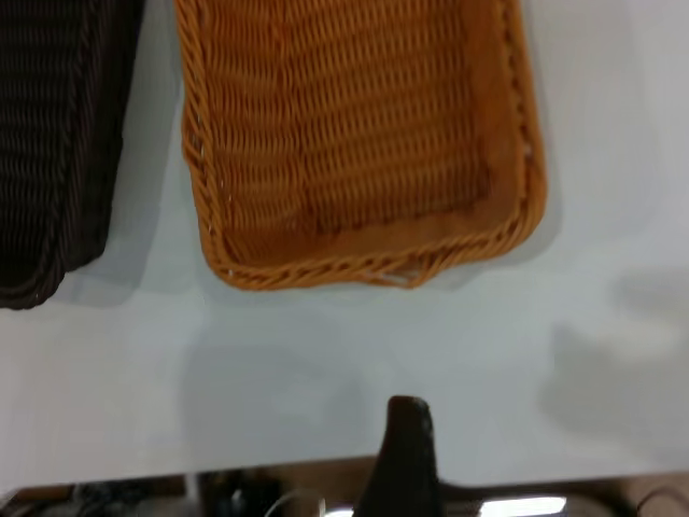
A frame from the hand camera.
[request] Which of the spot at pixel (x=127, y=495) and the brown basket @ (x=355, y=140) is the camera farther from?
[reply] The spot at pixel (x=127, y=495)
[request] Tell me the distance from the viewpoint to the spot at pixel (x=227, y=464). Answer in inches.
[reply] Approx. 19.0 inches
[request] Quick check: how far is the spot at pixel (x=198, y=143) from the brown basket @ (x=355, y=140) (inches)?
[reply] Approx. 4.2 inches
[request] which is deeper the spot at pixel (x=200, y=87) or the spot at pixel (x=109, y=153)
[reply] The spot at pixel (x=109, y=153)
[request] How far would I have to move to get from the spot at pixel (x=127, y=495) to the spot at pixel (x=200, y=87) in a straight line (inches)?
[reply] Approx. 12.8 inches
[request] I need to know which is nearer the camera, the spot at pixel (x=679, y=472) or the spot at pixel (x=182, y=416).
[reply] The spot at pixel (x=679, y=472)
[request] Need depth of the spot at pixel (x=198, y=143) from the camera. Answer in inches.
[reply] Approx. 16.0 inches
